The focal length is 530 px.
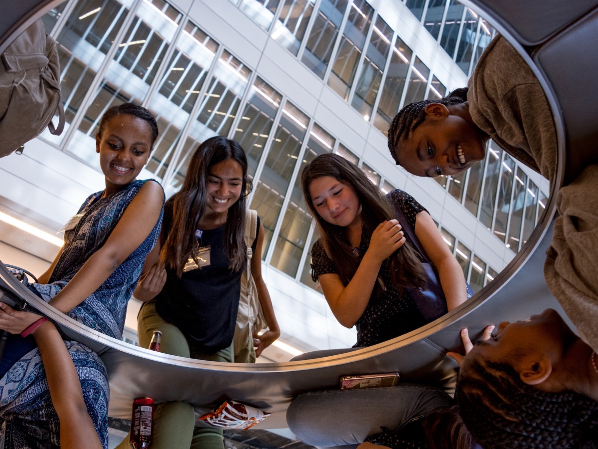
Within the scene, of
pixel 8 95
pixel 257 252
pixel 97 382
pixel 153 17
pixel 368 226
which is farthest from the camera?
pixel 153 17

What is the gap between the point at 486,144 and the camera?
139cm

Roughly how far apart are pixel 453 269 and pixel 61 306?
1084 millimetres

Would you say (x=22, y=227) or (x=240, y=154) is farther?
(x=22, y=227)

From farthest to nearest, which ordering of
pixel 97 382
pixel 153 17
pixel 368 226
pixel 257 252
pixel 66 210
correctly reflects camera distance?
1. pixel 153 17
2. pixel 66 210
3. pixel 257 252
4. pixel 368 226
5. pixel 97 382

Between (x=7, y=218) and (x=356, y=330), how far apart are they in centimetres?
165

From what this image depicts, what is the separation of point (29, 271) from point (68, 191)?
1.67 meters

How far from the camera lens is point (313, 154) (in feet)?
14.1

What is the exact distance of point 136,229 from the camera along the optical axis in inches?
57.1

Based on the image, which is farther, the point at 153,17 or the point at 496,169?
the point at 153,17

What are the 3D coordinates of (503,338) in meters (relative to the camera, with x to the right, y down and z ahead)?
(0.41, 0.23, 1.07)

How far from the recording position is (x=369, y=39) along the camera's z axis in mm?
3635

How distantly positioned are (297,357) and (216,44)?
4018 mm

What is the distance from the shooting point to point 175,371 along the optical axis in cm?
160

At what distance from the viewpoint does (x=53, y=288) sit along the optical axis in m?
1.38

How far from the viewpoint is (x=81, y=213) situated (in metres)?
1.63

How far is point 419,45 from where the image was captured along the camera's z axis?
234cm

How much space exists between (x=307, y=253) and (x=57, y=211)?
1.65 metres

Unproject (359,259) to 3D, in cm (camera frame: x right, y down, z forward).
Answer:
(19, 11, 167)

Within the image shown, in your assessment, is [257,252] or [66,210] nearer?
[257,252]

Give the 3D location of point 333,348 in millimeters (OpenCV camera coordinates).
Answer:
(113, 410, 1761)

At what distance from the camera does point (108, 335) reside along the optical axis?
4.88 feet

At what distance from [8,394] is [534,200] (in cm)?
130
